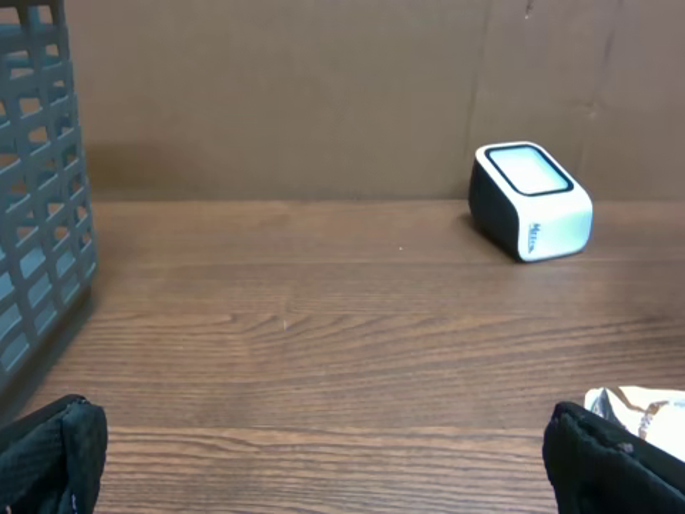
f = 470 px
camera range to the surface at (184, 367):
0.35 meters.
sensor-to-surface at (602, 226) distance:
0.56 meters.
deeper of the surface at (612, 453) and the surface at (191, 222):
The surface at (191, 222).
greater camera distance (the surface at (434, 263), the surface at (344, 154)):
The surface at (344, 154).
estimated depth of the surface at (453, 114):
0.58 meters.
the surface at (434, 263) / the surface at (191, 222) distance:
0.30 meters.
